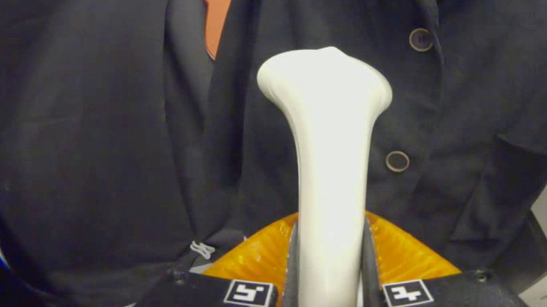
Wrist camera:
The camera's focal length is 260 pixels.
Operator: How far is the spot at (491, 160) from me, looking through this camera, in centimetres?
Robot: Approximately 18.6 centimetres.
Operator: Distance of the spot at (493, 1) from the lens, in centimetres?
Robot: Approximately 12.9 centimetres.
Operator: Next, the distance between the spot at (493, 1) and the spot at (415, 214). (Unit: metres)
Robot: Approximately 0.264 metres.
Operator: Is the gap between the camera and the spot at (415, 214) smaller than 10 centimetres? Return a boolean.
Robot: False
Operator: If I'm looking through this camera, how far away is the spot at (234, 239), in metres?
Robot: Approximately 1.336 metres.
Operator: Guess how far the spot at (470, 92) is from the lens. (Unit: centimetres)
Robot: Approximately 17.6 centimetres.
